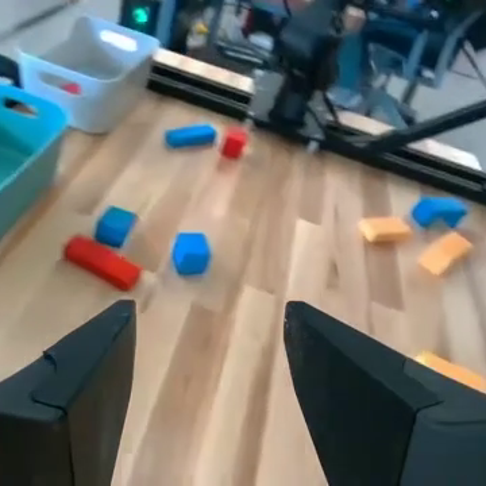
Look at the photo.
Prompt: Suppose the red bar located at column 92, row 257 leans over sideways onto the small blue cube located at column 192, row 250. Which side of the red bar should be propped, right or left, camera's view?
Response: right

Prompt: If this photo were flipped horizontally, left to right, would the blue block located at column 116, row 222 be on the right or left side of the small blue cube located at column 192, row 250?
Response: right

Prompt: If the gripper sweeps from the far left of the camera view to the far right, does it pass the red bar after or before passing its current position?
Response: before

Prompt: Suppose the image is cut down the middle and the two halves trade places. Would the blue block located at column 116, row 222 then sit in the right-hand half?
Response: yes

